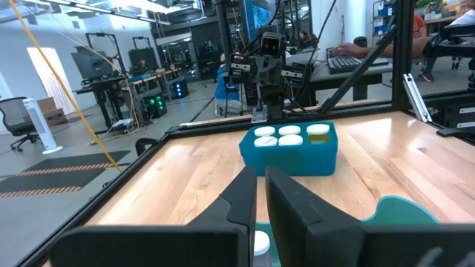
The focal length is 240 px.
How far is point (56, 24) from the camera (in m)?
4.604
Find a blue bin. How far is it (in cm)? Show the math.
Location: (307, 159)
Edge pixels: (240, 148), (337, 148)
Size in pixels = 337 − 240 = 97 px
Real size ≈ 17.4 cm
Depth = focal length × real size / size in pixels = 240 × 17.4 / 97 = 43.1 cm
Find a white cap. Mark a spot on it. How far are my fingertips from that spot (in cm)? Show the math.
Where the fingertips would meet: at (261, 177), depth ≈ 11.0 cm
White cap: at (289, 140), depth ≈ 45.2 cm
Ahead = object depth − fingertip depth = 45.2 − 11.0 = 34.2 cm
Right of the fingertips ≈ 8.4 cm
Down from the fingertips ≈ -1.0 cm
Distance = √(ahead² + right² + down²) = √(34.2² + 8.4² + (-1.0)²) = 35.2 cm
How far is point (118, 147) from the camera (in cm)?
363.0
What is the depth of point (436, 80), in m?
3.630
